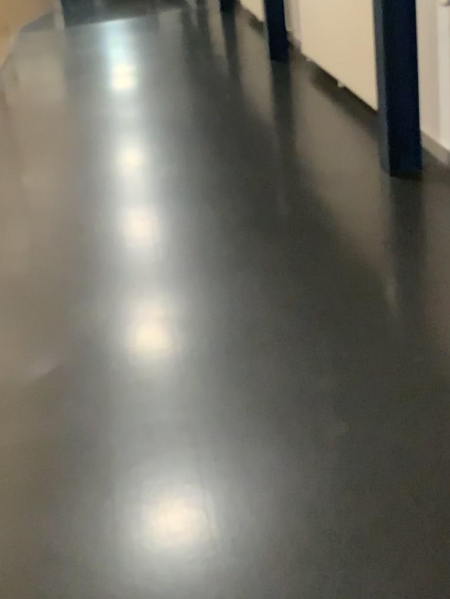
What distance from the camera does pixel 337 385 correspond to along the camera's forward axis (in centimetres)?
273

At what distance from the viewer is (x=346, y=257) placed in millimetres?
3579

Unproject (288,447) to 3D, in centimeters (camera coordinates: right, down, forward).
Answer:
(16, 38, 248)

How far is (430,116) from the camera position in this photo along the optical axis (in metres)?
4.42

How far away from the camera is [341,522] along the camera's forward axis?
2.18 m

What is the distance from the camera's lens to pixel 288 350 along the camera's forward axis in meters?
2.96

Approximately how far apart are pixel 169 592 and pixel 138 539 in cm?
20

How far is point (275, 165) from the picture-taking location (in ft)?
15.4

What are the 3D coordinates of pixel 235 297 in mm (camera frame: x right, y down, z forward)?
(38, -9, 3362)

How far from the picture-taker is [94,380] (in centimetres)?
291

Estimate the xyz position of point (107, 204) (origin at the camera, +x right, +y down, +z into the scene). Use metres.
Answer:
(-0.55, -0.45, 4.44)

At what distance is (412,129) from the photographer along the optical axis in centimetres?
431

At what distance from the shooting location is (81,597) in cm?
204
